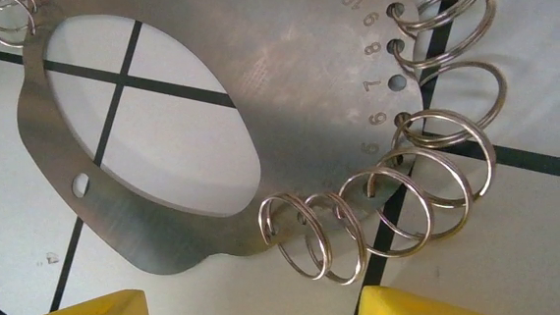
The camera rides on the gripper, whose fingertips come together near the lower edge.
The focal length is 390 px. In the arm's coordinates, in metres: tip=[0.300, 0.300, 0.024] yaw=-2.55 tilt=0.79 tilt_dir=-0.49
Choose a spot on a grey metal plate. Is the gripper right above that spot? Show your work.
Grey metal plate: pixel (292, 45)
Going straight down, the gripper lands at: (274, 301)
Offset right in the picture ~ 0.009 m
Offset up in the picture ~ 0.071 m
Picture right, in the arm's axes = (cos(yaw), sin(yaw)) = (cos(-2.55), sin(-2.55)) = (-0.830, -0.558)
Picture up, in the arm's axes = (-sin(yaw), cos(yaw)) = (0.558, -0.830)
Move = offset right * picture right + offset up * picture up = 0.009 * (-0.830, -0.558) + 0.071 * (0.558, -0.830) = (0.032, -0.064) m
Target = tip + move = (0.300, 0.300) + (0.032, -0.064) = (0.332, 0.236) m
Length of the move = sqrt(0.032**2 + (-0.064)**2) = 0.072 m
Lined up (within 0.02 m)? 0.072 >= 0.02, so no
